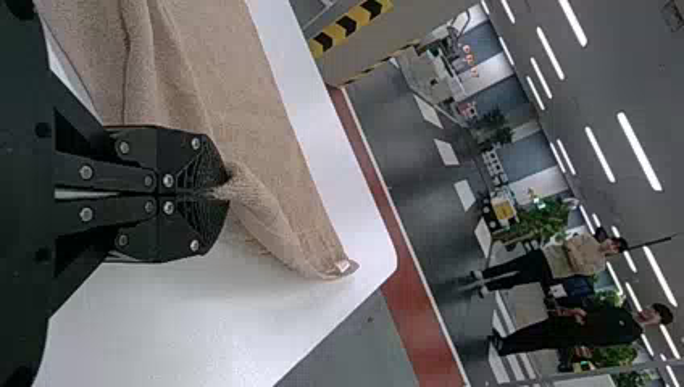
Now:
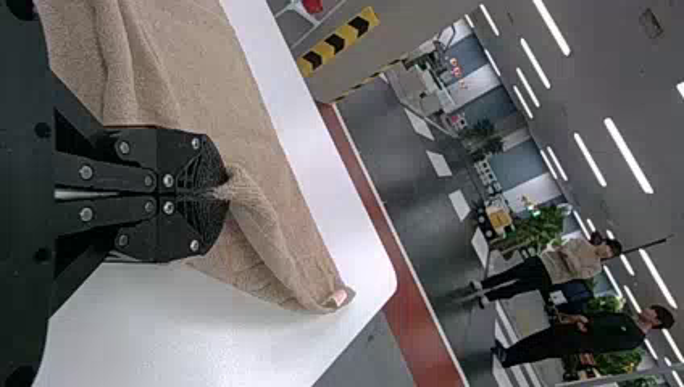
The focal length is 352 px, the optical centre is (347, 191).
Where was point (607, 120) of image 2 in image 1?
[620, 114]
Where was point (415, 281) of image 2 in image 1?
[416, 268]
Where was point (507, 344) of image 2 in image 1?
[504, 333]
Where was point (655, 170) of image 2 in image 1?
[666, 167]
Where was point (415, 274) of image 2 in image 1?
[417, 261]
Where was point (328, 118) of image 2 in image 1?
[337, 102]
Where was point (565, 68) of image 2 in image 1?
[581, 60]
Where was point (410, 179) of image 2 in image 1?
[416, 167]
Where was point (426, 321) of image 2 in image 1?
[426, 308]
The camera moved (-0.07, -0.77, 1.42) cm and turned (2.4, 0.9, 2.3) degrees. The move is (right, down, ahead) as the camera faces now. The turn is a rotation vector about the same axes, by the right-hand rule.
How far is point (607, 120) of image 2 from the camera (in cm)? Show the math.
Match in image 1: (620, 114)
Lens distortion: small
Without the rotation = (620, 114) rotated by (-2.4, -0.9, -2.3) degrees = (606, 120)
Parallax in x = 606 - 607 = -1 px, too small to triangulate
Estimated depth ≈ 520.8 cm
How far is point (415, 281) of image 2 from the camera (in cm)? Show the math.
Match in image 1: (416, 268)
Lens distortion: small
Without the rotation = (416, 268) rotated by (-2.4, -0.9, -2.3) degrees = (414, 281)
Parallax in x = 414 - 415 = -1 px, too small to triangulate
Estimated depth ≈ 303.8 cm
